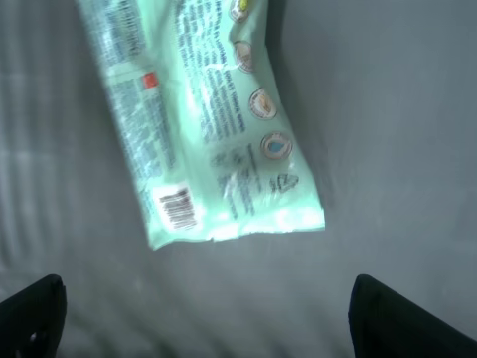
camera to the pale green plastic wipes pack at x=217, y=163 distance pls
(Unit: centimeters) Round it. about 14 centimetres
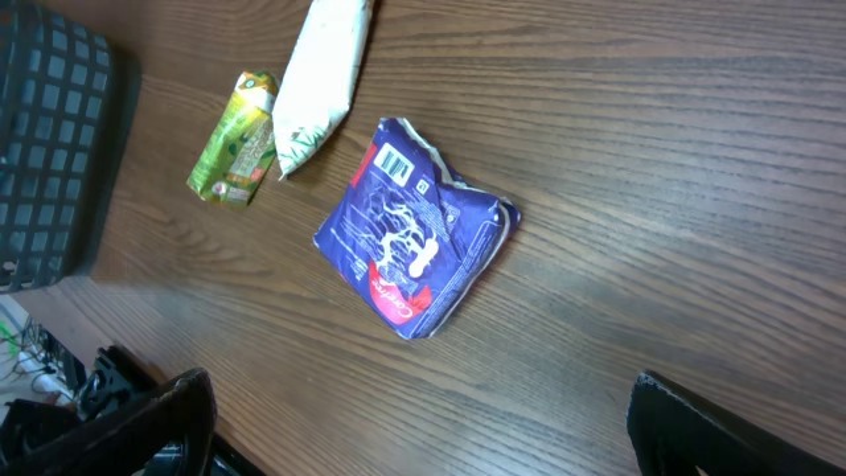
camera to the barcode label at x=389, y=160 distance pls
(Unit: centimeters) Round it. about 32 centimetres
